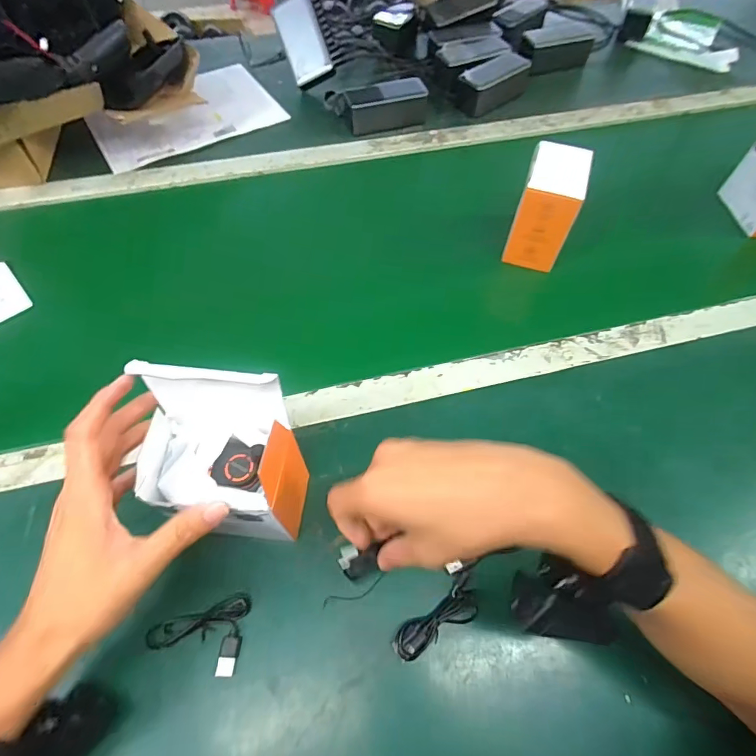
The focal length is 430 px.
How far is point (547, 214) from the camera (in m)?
0.515
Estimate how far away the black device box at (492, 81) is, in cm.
75.4
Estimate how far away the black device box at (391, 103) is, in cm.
71.9
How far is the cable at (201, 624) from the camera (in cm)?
35.0
